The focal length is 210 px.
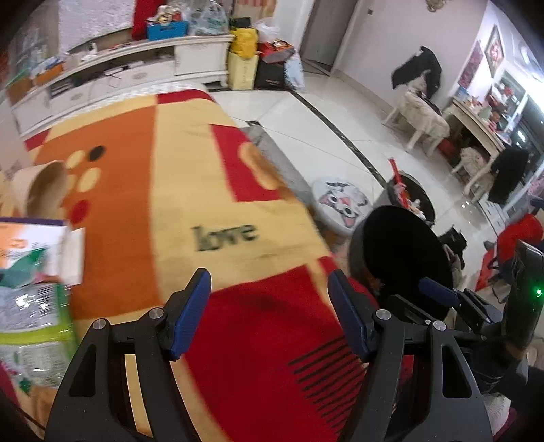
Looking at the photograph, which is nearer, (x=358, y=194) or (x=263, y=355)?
(x=263, y=355)

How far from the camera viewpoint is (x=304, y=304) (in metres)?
0.16

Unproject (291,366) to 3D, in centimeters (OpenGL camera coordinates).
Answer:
(1.7, -11.1, -13.1)

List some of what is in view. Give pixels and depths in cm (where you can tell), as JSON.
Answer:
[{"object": "paper cup", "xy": [37, 193]}, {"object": "opened white carton", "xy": [51, 244]}, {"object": "blanket-covered counter", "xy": [176, 204], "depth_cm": 19.2}]

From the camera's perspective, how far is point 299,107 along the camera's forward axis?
59.67 inches

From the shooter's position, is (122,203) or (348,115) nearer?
(122,203)

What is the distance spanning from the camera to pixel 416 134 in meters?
1.46

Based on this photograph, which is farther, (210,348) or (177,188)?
(177,188)

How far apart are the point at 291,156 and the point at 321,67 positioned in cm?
302.8

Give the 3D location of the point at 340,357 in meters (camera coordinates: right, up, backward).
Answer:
(0.060, -0.113, -0.141)

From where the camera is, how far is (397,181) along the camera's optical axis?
2.258 feet

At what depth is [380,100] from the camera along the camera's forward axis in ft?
7.00

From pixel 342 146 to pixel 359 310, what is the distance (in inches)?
56.11

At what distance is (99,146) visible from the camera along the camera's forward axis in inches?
8.46

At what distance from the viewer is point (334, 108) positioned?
1.70 m

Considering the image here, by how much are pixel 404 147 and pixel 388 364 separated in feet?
7.24

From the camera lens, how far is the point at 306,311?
0.16 metres

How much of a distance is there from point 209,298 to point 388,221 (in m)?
0.29
